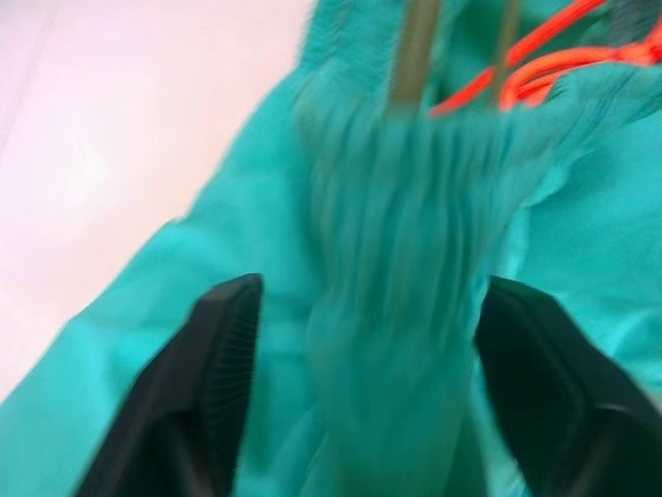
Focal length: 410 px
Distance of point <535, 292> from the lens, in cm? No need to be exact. Roughly 8 cm.
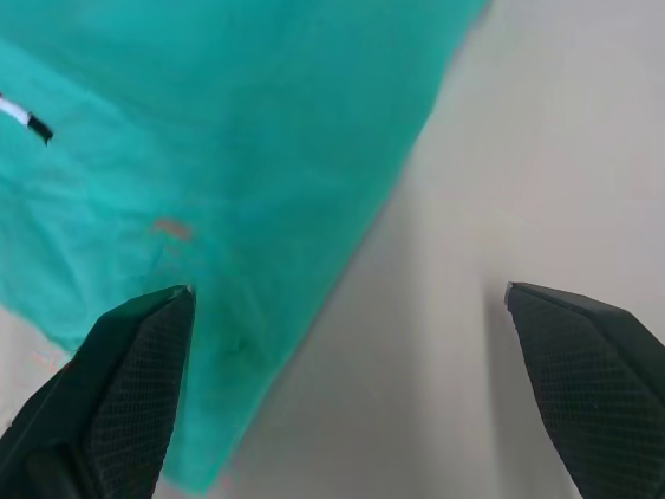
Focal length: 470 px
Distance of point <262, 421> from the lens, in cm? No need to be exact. Roughly 10 cm.
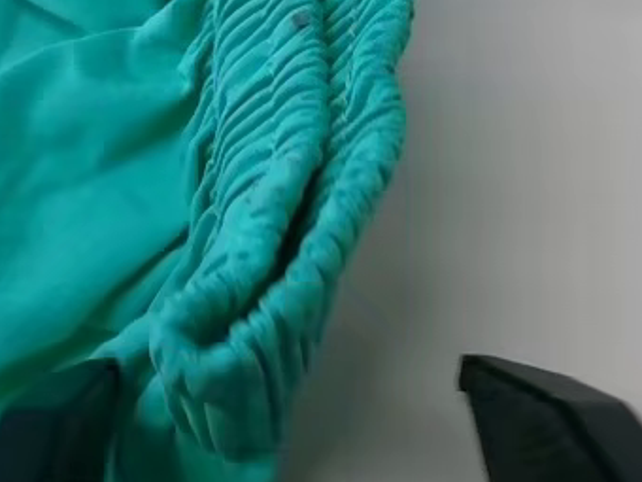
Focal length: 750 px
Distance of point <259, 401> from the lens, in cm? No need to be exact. Roughly 8 cm.
